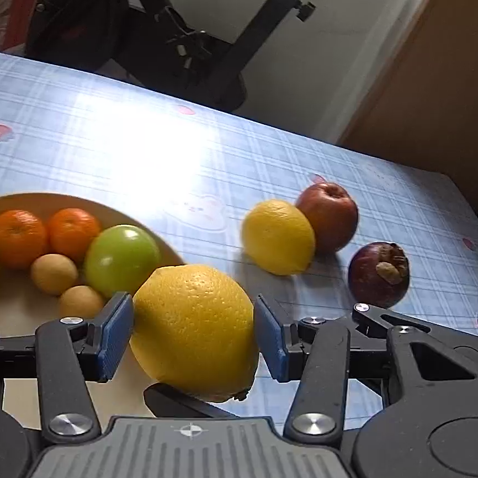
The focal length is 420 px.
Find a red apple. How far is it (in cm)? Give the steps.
Pixel: (327, 215)
Edges: (315, 180), (344, 247)
Span in the image = sqrt((344 - 315)^2 + (247 - 180)^2) = 73 px
True span ≈ 6.0 cm
Distance from the camera = focal length * true span / span in the image = 420 * 6.0 / 73 = 34.5 cm
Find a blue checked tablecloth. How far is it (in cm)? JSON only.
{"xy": [35, 140], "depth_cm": 31.7}
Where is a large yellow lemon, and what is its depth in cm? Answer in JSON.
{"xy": [195, 330], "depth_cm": 13.0}
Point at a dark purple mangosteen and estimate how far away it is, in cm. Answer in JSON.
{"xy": [378, 275], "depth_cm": 28.7}
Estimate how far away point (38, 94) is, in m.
0.366
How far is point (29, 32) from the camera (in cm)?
99.7
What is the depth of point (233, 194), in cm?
36.0
